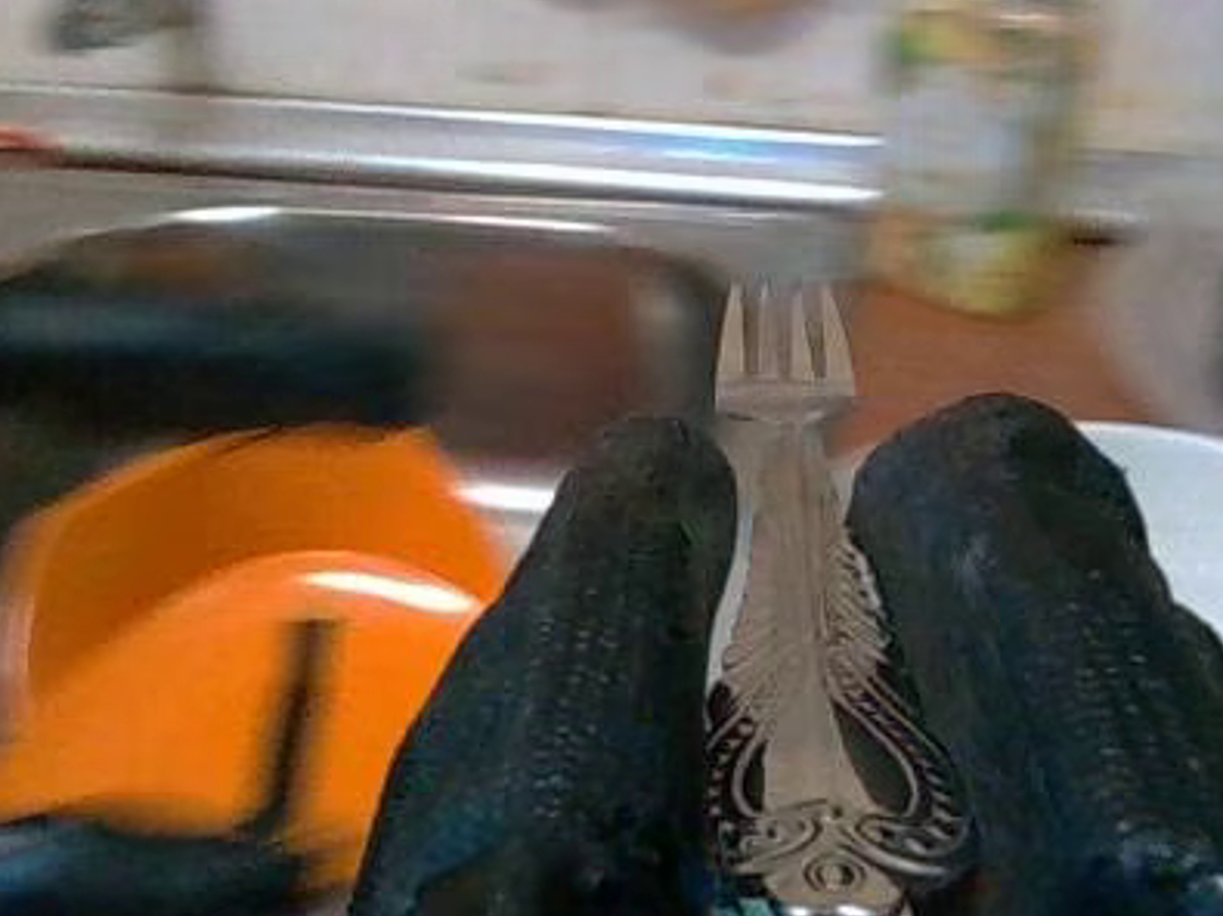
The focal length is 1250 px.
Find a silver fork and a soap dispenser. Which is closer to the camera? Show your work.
Silver fork: pixel (837, 812), depth ≈ 7.4 cm
Soap dispenser: pixel (989, 44), depth ≈ 47.0 cm
Depths: 7.4 < 47.0
Answer: silver fork
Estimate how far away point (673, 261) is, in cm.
54.6
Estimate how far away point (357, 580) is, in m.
0.526
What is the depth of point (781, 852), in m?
0.072
